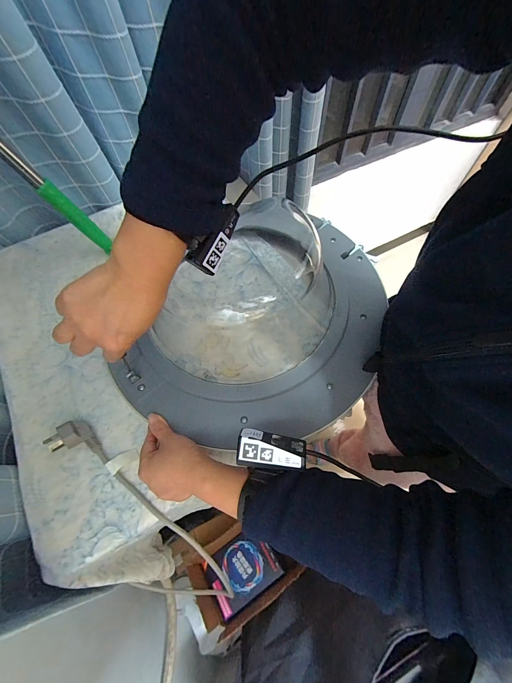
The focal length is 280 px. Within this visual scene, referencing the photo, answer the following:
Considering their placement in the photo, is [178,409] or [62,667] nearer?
[178,409]

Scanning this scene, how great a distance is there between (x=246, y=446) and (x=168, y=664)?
0.619 metres

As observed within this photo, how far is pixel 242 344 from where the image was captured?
474 mm

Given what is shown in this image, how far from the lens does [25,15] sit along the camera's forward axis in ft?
1.425

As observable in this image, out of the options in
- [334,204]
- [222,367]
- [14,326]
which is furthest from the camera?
[334,204]

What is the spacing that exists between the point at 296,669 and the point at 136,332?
48.1 centimetres

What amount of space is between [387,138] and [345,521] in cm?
115.2

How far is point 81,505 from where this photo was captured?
382mm

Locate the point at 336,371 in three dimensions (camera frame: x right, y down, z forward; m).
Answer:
(0.122, 0.045, 0.408)

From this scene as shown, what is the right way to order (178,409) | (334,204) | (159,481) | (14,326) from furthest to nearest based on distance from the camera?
(334,204), (14,326), (178,409), (159,481)

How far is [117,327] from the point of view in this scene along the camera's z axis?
27.8cm

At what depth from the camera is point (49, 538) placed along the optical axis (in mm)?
364

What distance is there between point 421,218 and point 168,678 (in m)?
1.926

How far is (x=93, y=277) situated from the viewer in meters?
0.267

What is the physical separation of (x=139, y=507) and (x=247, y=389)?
0.213 m

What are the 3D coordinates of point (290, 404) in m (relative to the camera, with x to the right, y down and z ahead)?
(0.052, 0.090, 0.396)

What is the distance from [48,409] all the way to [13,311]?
0.201 m

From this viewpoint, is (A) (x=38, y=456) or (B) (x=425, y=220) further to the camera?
(B) (x=425, y=220)

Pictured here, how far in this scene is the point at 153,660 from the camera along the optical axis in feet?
1.812

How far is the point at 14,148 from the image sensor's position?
1.667ft

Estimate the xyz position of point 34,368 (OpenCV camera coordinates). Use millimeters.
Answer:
(-356, 46, 476)

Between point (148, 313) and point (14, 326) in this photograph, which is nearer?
point (148, 313)

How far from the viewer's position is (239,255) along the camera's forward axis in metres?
0.555
